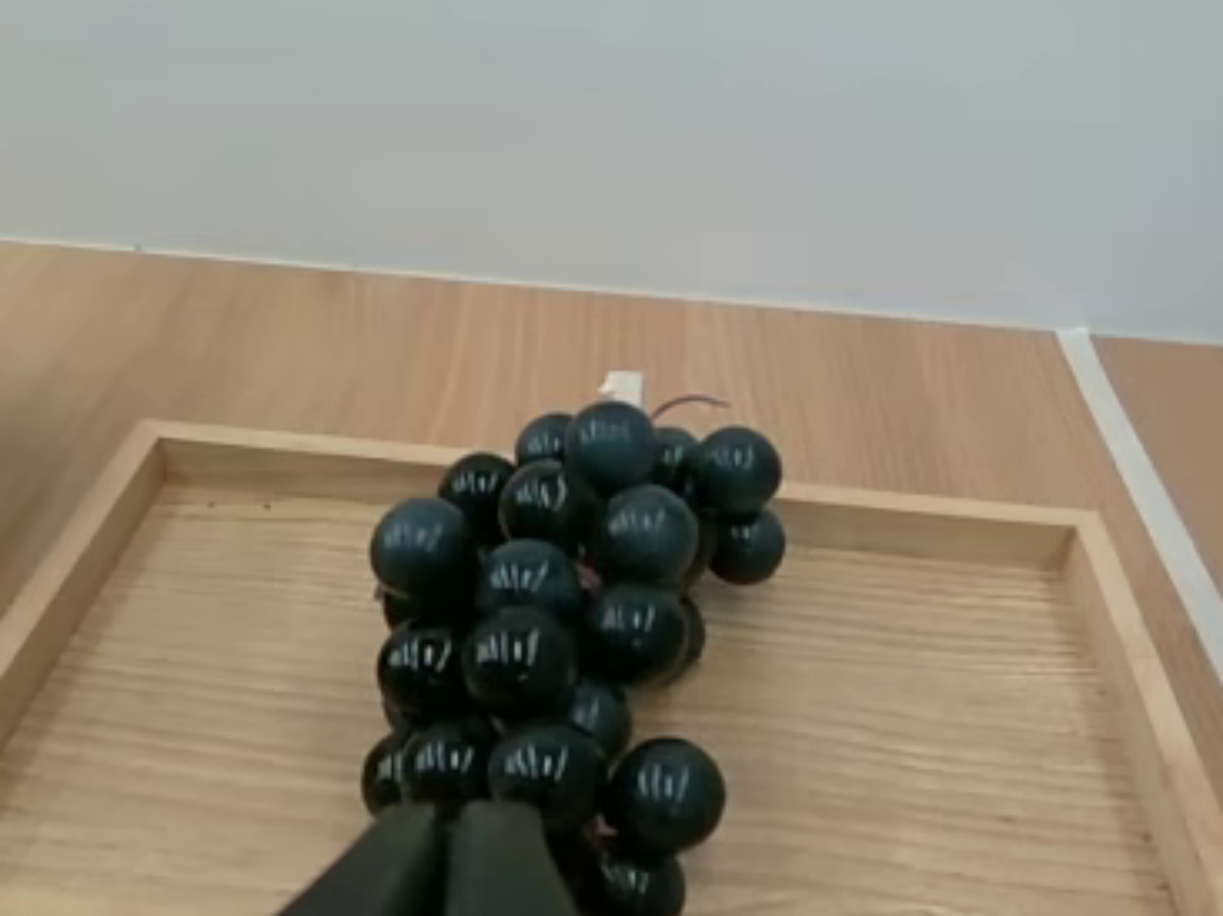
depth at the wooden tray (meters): 0.275
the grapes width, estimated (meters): 0.021
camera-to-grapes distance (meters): 0.233
